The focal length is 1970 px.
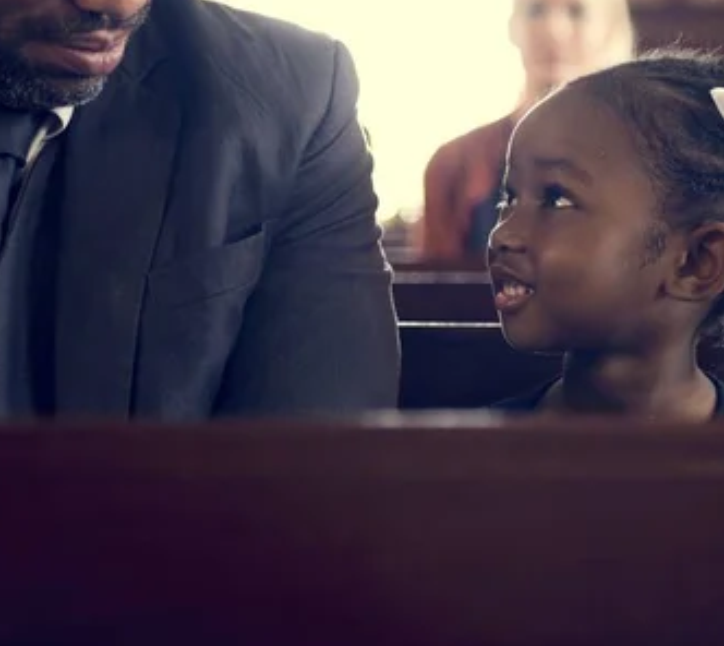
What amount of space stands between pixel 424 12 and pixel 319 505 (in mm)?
9434

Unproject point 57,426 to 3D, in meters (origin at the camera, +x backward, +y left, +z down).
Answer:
(-0.65, 0.10, 0.03)

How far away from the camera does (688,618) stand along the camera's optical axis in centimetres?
66

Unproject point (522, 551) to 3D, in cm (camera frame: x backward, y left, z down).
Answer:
(-65, -5, 7)

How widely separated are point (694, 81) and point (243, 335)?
2.14 feet

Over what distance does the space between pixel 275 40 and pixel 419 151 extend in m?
8.13

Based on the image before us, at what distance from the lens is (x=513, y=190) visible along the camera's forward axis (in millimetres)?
2080

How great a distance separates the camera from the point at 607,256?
2003 millimetres

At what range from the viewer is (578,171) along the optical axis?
203 cm

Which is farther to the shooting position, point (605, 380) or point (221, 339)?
point (605, 380)

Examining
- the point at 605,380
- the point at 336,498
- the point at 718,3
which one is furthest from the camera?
the point at 718,3

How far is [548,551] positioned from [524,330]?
134cm

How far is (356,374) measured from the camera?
1.71m

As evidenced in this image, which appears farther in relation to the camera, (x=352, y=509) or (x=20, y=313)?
(x=20, y=313)

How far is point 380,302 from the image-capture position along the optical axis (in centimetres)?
178

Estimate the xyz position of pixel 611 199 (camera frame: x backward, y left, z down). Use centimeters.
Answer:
(-202, -26, -13)

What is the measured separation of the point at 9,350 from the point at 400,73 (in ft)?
27.6

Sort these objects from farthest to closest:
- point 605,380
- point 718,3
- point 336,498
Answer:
point 718,3
point 605,380
point 336,498

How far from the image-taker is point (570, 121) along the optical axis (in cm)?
205

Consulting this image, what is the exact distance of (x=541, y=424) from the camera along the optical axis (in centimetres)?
66

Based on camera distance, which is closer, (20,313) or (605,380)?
(20,313)

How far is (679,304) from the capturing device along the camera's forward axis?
2.04 meters

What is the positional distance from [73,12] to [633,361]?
0.72m
